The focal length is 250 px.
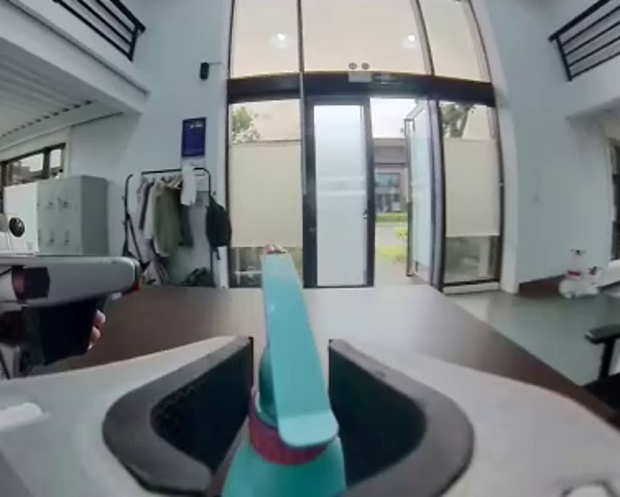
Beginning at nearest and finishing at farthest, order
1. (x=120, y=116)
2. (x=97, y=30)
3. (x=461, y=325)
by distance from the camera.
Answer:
(x=461, y=325) → (x=97, y=30) → (x=120, y=116)

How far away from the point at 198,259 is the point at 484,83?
161.83 inches

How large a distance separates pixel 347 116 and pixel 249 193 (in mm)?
1463

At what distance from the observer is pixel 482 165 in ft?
8.757

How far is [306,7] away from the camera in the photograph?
7.760 feet

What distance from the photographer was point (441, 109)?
259.7 centimetres

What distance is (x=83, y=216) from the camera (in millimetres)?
2094

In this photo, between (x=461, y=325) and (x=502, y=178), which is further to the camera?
(x=502, y=178)

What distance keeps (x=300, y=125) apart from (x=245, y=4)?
1.995m

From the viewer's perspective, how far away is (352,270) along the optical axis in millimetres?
2913

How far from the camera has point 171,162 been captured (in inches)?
93.96

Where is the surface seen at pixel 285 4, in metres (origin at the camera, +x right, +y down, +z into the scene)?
(-0.272, -3.159, 2.354)

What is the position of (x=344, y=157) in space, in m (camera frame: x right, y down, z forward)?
(0.402, -1.028, 2.701)

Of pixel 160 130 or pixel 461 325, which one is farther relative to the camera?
pixel 160 130

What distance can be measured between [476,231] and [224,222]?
2.899 m

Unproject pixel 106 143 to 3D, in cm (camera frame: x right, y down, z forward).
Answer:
(-250.7, -123.4, 233.9)

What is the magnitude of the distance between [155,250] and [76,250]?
997 millimetres

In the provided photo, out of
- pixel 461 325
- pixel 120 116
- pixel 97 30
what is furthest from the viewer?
pixel 120 116

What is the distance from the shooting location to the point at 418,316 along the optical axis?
2.193 ft

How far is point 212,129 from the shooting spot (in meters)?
2.346

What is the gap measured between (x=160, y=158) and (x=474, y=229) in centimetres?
379.0

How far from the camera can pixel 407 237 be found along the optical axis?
3.309 meters

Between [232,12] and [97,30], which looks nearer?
[97,30]
